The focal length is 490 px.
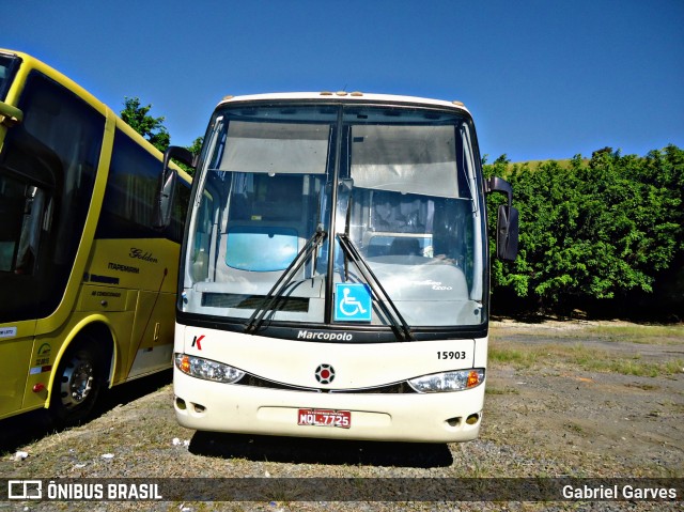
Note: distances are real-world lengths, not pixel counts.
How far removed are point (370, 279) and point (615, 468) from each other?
3.01 metres

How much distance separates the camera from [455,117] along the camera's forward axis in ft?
16.1

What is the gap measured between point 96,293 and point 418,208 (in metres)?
3.80

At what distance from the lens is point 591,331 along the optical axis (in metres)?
22.4

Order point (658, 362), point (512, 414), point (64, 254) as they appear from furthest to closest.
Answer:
point (658, 362) → point (512, 414) → point (64, 254)

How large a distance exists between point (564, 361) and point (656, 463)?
7803mm

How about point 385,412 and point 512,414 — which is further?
point 512,414

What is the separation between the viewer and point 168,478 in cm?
412

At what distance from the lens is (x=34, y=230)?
4684 millimetres

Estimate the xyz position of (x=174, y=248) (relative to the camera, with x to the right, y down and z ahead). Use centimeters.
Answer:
(-274, -12, 809)

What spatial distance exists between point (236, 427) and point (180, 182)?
5.31 metres

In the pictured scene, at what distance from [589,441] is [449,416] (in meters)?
2.51

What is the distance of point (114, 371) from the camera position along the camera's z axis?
244 inches

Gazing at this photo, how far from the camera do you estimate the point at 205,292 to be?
4.36 metres

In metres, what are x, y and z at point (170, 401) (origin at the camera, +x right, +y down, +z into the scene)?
(-2.37, 2.01, 6.83)

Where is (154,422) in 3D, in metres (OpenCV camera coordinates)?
(-2.14, 1.90, 5.65)

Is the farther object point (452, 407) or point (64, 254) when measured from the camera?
point (64, 254)

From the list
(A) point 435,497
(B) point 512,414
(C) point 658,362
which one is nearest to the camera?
(A) point 435,497

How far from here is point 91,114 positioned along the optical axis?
5.54m

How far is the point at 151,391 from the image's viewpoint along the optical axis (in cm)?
759

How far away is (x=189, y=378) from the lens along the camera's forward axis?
13.6 ft

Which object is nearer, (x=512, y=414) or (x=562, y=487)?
(x=562, y=487)

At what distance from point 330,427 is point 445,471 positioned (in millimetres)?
1311
